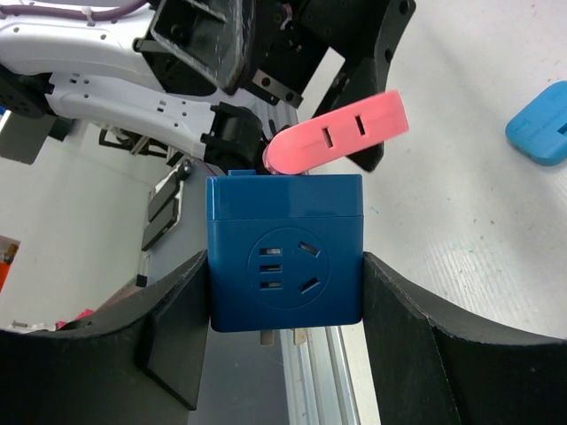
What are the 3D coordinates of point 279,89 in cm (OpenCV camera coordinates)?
(-0.7, -8.3, 22.5)

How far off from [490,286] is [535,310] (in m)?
0.04

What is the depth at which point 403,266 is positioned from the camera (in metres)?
0.36

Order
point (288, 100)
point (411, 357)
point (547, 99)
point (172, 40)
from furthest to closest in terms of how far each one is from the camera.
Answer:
point (547, 99) > point (288, 100) > point (172, 40) > point (411, 357)

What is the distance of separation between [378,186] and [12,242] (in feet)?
8.25

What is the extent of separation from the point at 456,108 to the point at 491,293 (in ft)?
0.68

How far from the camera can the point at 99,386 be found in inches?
2.34

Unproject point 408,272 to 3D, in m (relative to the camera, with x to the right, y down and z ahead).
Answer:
(0.121, 0.055, 0.355)

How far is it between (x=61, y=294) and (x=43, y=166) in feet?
3.04

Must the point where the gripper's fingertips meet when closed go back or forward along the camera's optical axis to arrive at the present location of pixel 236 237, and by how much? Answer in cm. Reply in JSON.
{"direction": "back", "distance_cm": 2.5}

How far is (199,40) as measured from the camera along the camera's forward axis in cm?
15.9

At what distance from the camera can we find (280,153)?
122mm

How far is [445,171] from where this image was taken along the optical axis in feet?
1.20

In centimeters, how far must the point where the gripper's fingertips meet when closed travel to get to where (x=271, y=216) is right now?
3.1

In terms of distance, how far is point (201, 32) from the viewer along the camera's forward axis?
16.0 centimetres

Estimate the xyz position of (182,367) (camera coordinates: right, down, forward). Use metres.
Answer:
(-0.031, 0.043, 0.101)

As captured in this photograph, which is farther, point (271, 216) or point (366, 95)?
point (366, 95)

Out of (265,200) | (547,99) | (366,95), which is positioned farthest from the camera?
(547,99)

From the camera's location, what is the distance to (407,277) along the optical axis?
35.4cm

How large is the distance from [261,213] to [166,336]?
0.05 m

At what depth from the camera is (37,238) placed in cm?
221.9

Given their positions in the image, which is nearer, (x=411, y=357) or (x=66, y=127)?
(x=411, y=357)

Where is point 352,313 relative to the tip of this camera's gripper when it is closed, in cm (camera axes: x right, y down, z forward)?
(2.5, 1.9, -1.6)

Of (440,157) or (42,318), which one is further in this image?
(42,318)

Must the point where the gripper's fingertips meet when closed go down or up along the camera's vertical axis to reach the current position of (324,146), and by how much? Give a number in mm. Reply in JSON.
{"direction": "up", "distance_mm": 43}

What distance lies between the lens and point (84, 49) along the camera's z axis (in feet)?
1.06

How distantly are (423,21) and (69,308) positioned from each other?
8.126 ft
